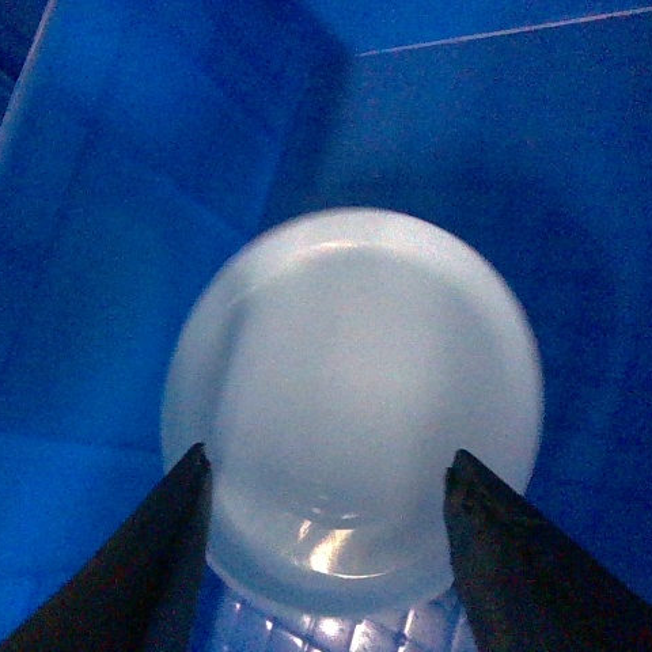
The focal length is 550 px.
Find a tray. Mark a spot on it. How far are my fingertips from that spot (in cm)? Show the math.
Where the fingertips would meet: at (324, 460), depth ≈ 10.1 cm
Tray: at (355, 394), depth ≈ 28.1 cm
Ahead = object depth - fingertip depth = 28.1 - 10.1 = 18.0 cm
Right of the fingertips ≈ 3.2 cm
Down from the fingertips ≈ 0.7 cm
Straight-line distance = sqrt(ahead^2 + right^2 + down^2) = sqrt(18.0^2 + 3.2^2 + 0.7^2) = 18.3 cm
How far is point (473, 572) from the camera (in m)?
0.086
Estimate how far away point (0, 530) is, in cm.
23.5
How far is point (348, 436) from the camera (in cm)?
27.7
